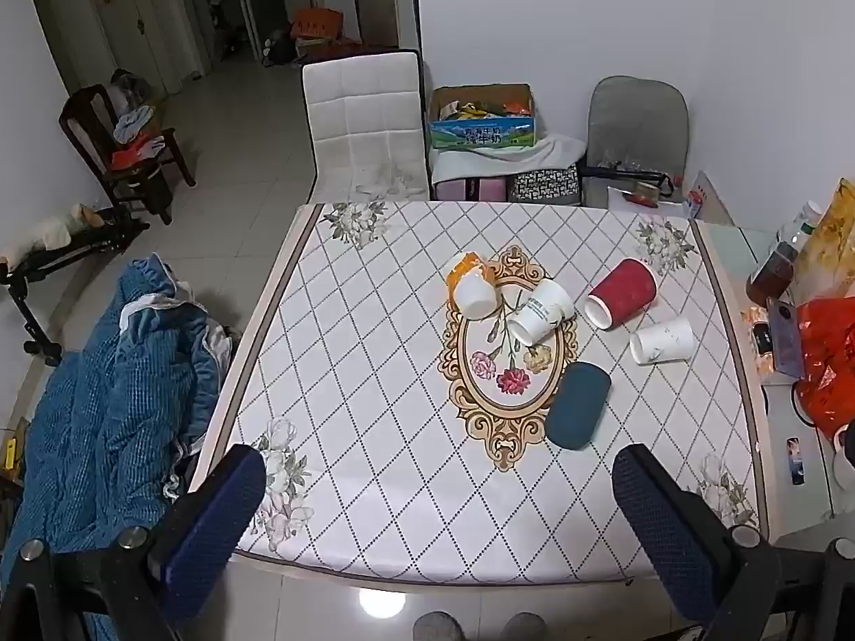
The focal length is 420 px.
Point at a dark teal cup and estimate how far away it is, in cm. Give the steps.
Location: (579, 405)
Opposite edges: (562, 448), (594, 364)
Apparent span = √((594 − 562)² + (448 − 364)²) = 90 px
True span ≈ 12.2 cm
Distance = focal length × true span ÷ apparent span = 420 × 12.2 ÷ 90 = 56.9 cm
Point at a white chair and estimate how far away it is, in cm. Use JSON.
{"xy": [365, 130], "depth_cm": 135.9}
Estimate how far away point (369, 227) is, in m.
0.832
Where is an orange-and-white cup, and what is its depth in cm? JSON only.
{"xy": [473, 284], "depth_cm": 65.0}
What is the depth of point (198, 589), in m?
0.066
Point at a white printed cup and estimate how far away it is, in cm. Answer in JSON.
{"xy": [540, 310], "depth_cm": 62.3}
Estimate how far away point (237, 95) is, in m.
3.050
